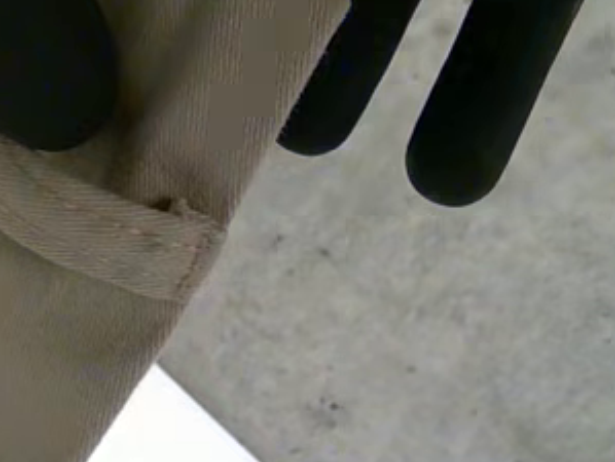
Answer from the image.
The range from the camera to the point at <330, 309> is 25.4 inches.
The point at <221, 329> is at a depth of 26.7 inches.
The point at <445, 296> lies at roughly 24.4 inches from the camera.
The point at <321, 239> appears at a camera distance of 25.3 inches.
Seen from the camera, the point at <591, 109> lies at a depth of 22.8 inches.
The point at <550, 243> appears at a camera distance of 23.4 inches.
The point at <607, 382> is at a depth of 23.4 inches.
